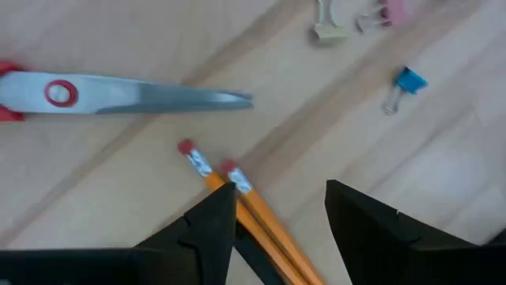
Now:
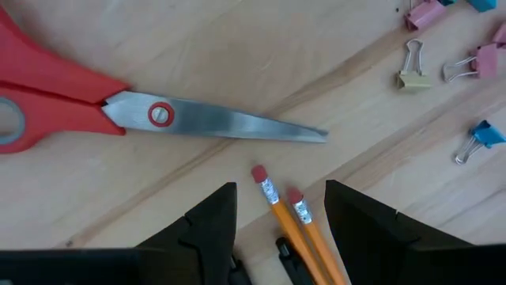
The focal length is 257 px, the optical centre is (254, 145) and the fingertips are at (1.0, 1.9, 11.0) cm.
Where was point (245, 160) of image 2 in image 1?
[170, 135]
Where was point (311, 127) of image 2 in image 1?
[235, 93]
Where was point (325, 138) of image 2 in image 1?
[251, 103]
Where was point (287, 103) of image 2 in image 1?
[204, 69]
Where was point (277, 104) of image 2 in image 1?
[194, 71]
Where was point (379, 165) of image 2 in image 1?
[311, 125]
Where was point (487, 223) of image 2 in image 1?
[424, 175]
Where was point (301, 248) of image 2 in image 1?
[246, 222]
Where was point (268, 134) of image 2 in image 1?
[190, 105]
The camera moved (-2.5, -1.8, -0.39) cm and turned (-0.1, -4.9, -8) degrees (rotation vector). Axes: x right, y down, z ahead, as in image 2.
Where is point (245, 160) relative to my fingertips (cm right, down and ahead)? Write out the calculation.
In image 1: (170, 135)
Lens distortion: small
Without the rotation = (170, 135) rotated by (0.1, 4.9, 8) degrees = (196, 125)
Disparity in x = 196 − 245 = -49 px
Pixels from centre = 196 − 254 = -58 px
Depth = (focal length × move right − pixels from centre × move ahead) / disparity = (257 × (-2.5) − (-58) × (-0.39)) / (-49) = (-642.5 − 22.62) / (-49) = -665.12 / (-49) = 13.6 cm
Right of the camera = (x − centre x) × depth / focal length = (245 − 254) × 13.6 / 257 = -0.5 cm
Down from the camera = (y − centre y) × depth / focal length = (160 − 145) × 13.6 / 257 = 0.8 cm
Offset = (right, down, depth) − fingertips = (-0.5, 0.8, 13.6) − (1.0, 1.9, 11.0) = (-1.5, -1.1, 2.6) cm
Between the fingers? no
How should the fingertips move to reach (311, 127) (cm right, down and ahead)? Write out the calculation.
In image 1: (235, 93)
Lens distortion: small
Without the rotation = (235, 93) rotated by (0.1, 4.9, 8) degrees = (264, 92)
Disparity in x = 264 − 311 = -47 px
Pixels from centre = 264 − 254 = 10 px
Depth = (focal length × move right − pixels from centre × move ahead) / disparity = (257 × (-2.5) − 10 × (-0.39)) / (-47) = (-642.5 − (-3.9)) / (-47) = -638.6 / (-47) = 13.6 cm
Right of the camera = (x − centre x) × depth / focal length = (311 − 254) × 13.6 / 257 = 3.0 cm
Down from the camera = (y − centre y) × depth / focal length = (127 − 145) × 13.6 / 257 = -1.0 cm
Offset = (right, down, depth) − fingertips = (3.0, -1.0, 13.6) − (1.0, 1.9, 11.0) = (2.0, -2.9, 2.6) cm
Between the fingers? no
